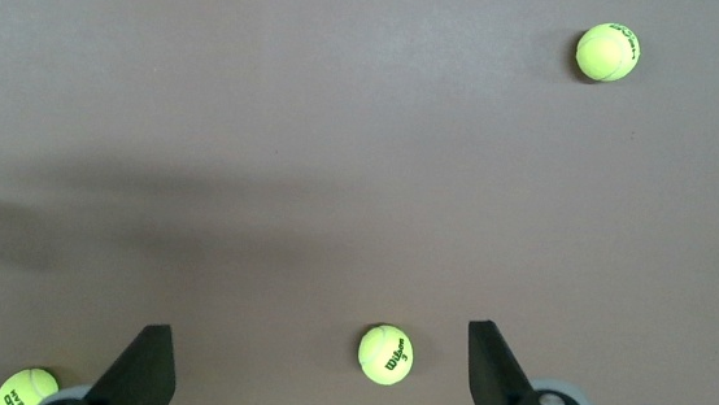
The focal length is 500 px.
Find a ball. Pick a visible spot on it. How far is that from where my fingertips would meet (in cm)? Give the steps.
Where the fingertips would meet: at (321, 330), depth ≈ 16.4 cm
Ball: at (384, 352), depth ≈ 60.7 cm
Ahead = object depth - fingertip depth = 60.7 - 16.4 = 44.3 cm
Right of the fingertips ≈ 4.7 cm
Down from the fingertips ≈ 18.9 cm
Total distance = sqrt(ahead^2 + right^2 + down^2) = sqrt(44.3^2 + 4.7^2 + 18.9^2) = 48.4 cm
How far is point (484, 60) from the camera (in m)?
0.624
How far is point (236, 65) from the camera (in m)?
0.629
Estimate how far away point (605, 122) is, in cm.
63.1
